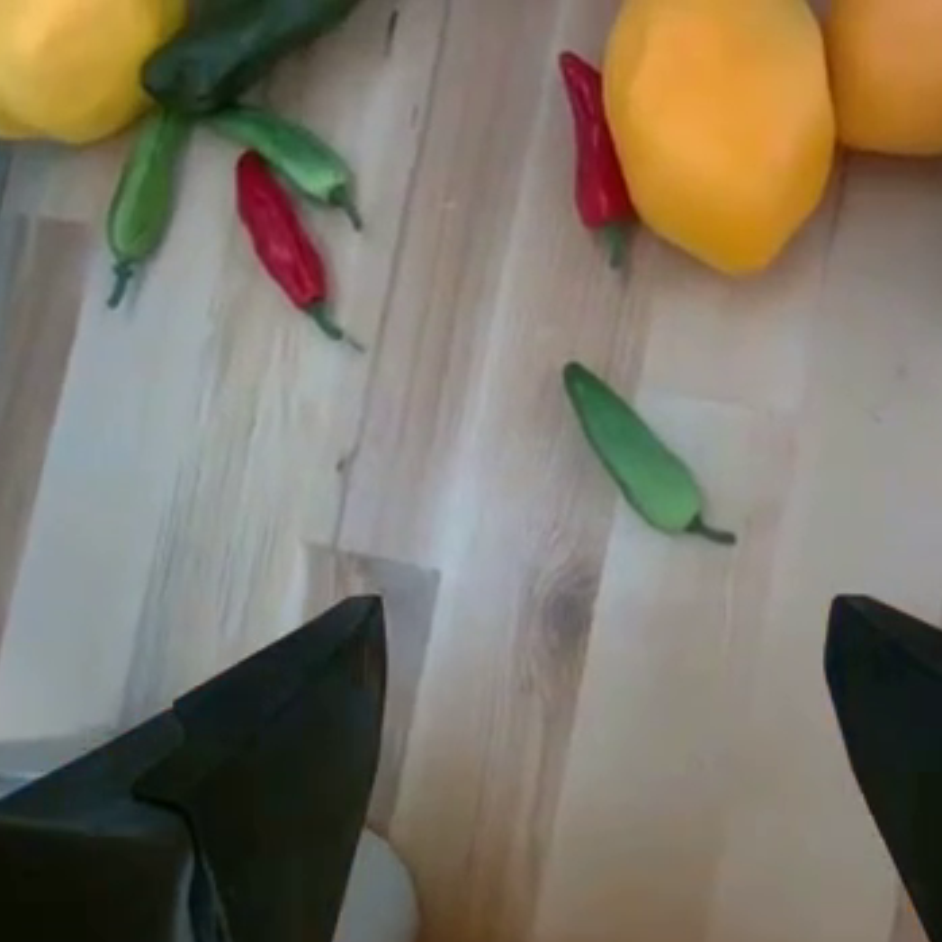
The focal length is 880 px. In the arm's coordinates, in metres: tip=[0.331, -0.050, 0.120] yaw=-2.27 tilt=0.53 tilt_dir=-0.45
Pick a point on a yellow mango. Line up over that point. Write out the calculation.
Yellow mango: at (713, 66)
Where the gripper would land: (635, 636)
Gap right in the picture ≈ 0.022 m
Gap up in the picture ≈ 0.128 m
Picture right, in the arm's axes = (cos(yaw), sin(yaw)) = (cos(-2.27), sin(-2.27)) = (-0.644, -0.765)
Picture up, in the arm's axes = (-sin(yaw), cos(yaw)) = (0.765, -0.644)
Move = gap right · picture right + gap up · picture up = 0.022 · (-0.644, -0.765) + 0.128 · (0.765, -0.644) = (0.084, -0.099) m
Goal = tip + move = (0.331, -0.050) + (0.084, -0.099) = (0.415, -0.149) m
Distance to move = √(0.084² + (-0.099)²) = 0.130 m
Already lined up (within 0.02 m)? 0.130 ≥ 0.02, so no
